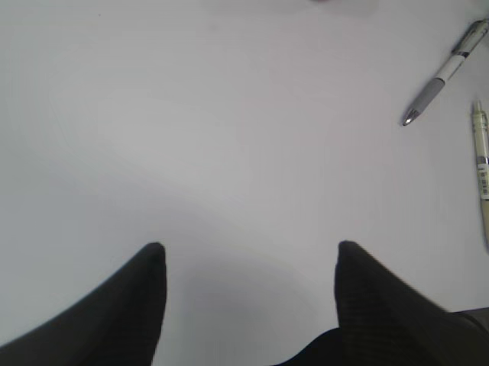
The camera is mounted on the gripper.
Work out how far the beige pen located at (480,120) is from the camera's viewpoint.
34.7 cm

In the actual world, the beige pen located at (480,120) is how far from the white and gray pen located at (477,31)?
8.3 cm

